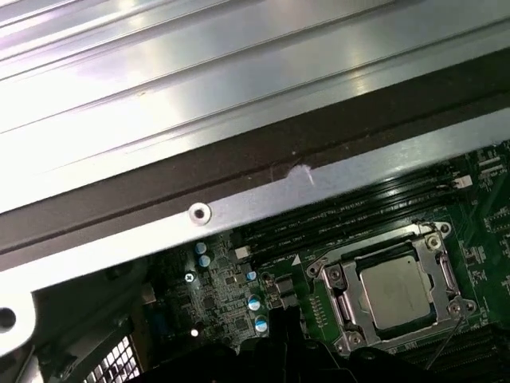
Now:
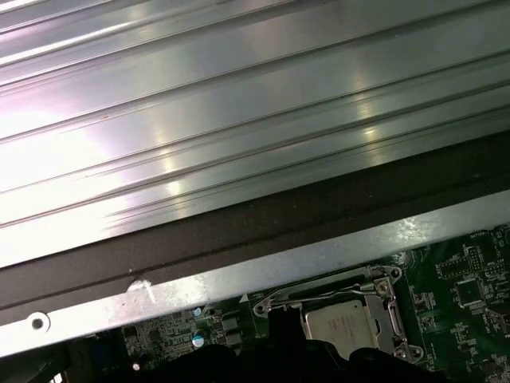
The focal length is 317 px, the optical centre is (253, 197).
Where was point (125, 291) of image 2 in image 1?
[286, 176]
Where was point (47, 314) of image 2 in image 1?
[208, 204]
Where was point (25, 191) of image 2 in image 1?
[68, 169]
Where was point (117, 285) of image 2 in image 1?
[276, 171]
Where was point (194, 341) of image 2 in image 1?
[250, 304]
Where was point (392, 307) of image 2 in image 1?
[444, 261]
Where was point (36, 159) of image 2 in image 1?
[77, 137]
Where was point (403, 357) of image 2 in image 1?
[458, 310]
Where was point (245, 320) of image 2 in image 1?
[299, 282]
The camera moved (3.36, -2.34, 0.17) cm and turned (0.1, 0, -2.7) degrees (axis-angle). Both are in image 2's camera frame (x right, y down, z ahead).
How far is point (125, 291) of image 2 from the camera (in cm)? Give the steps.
Match in image 1: (286, 176)
Lens distortion: small
Corrected for the turn = (286, 176) rotated by (-0.1, 0, 2.7) degrees = (287, 178)
Shift in x = 287 - 125 = 162 px
Pixels from centre = 287 - 253 = 34 px
Depth = (focal length × move right - pixels from centre × move ahead) / shift = (317 × 3.36 - 34 × 0.17) / 162 = (1065.12 - 5.78) / 162 = 1059.34 / 162 = 6.5 cm
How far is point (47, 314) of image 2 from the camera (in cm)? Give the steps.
Match in image 1: (208, 204)
Lens distortion: small
Corrected for the turn = (208, 204) rotated by (-0.1, 0, 2.7) degrees = (208, 202)
Shift in x = 208 - 47 = 161 px
Pixels from centre = 208 - 253 = -45 px
Depth = (focal length × move right - pixels from centre × move ahead) / shift = (317 × 3.36 - (-45) × 0.17) / 161 = (1065.12 - (-7.65)) / 161 = 1072.77 / 161 = 6.7 cm
